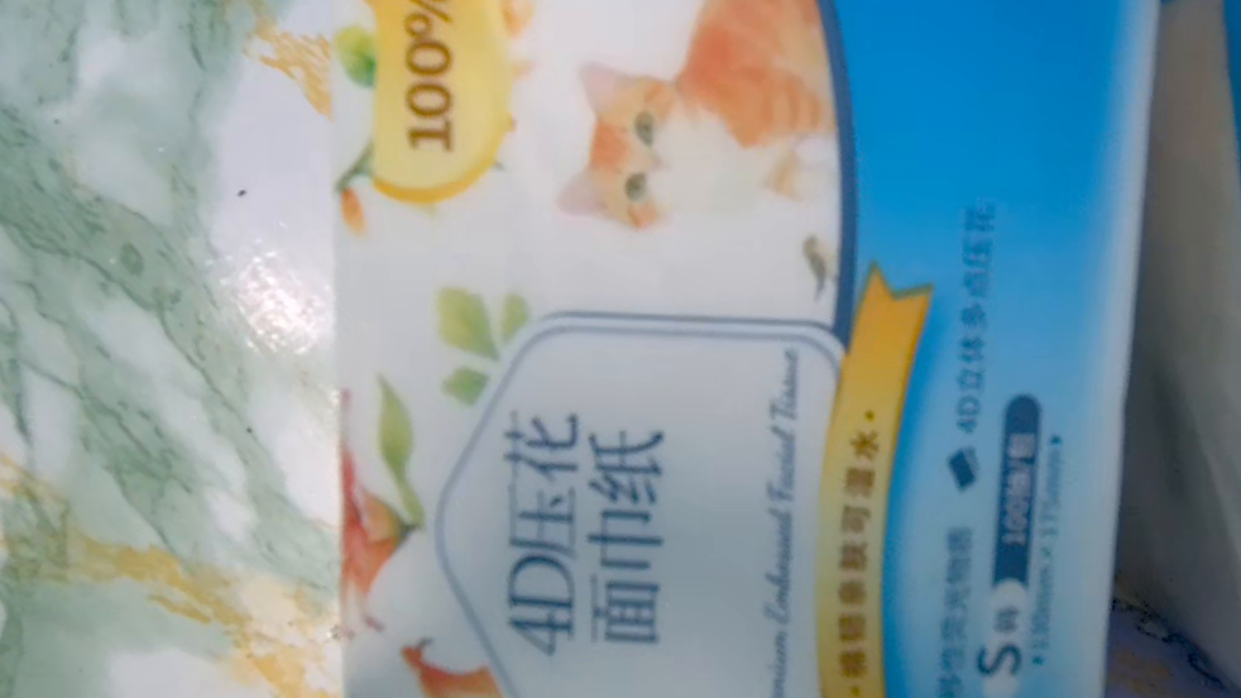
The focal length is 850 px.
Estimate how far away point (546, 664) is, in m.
0.09
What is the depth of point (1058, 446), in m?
0.09
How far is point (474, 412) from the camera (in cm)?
8.9
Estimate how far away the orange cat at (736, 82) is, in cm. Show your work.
Real span: about 2.4 cm
Edges: (593, 109), (828, 66)
Span in pixels = sqrt((828 - 593)^2 + (109 - 66)^2) = 239 px
Distance = focal length * real span / span in pixels = 850 * 2.4 / 239 = 8.5 cm
